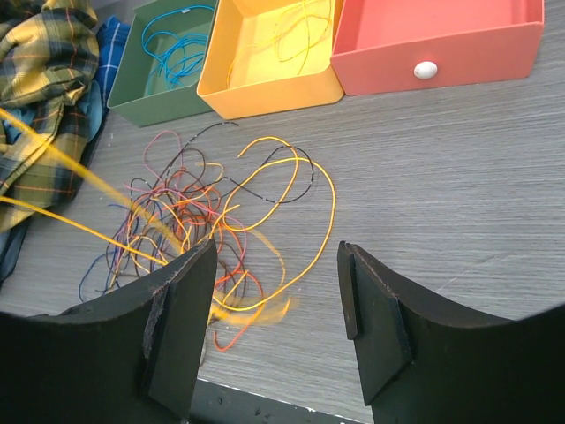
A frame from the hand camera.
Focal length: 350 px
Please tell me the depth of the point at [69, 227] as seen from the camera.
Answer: about 56 centimeters
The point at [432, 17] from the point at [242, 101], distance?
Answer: about 24 centimeters
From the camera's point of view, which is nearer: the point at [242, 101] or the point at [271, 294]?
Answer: the point at [271, 294]
